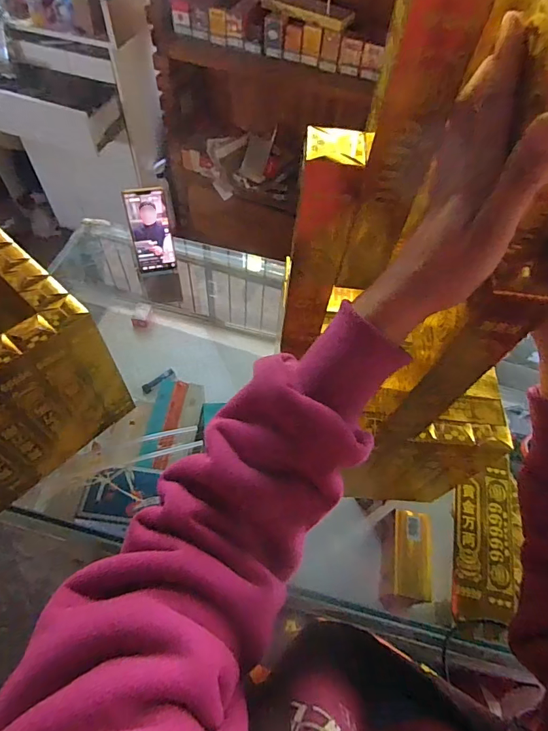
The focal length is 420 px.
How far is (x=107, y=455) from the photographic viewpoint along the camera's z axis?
31.02 inches

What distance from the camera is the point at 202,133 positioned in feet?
5.20

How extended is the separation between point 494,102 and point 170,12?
1.42m

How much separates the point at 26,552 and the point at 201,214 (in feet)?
4.55

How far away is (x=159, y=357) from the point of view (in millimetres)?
985

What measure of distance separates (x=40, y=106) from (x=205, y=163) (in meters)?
0.55

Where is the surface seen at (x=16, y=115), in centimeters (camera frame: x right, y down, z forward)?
(-80.7, -78.4, 130.3)

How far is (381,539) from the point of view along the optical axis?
0.80 m

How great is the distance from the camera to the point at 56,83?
4.494ft

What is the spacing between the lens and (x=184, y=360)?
0.98 m

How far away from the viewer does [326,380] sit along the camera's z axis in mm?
273

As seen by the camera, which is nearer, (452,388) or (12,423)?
(452,388)

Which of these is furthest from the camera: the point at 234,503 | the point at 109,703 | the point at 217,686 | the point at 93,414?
the point at 93,414

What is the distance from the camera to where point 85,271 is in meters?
0.94

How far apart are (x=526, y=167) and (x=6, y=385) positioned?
0.49m

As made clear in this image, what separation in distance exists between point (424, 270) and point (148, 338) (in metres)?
0.84

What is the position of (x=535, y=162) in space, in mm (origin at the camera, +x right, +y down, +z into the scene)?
(124, -96, 197)

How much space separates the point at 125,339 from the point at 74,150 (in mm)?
806

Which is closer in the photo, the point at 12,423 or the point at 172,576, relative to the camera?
the point at 172,576

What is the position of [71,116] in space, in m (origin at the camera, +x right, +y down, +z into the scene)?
(-0.609, -0.751, 1.251)

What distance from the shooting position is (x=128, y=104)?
1.37 m

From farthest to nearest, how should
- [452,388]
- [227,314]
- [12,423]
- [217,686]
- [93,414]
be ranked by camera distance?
1. [227,314]
2. [93,414]
3. [12,423]
4. [452,388]
5. [217,686]

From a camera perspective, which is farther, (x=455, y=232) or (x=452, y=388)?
(x=452, y=388)
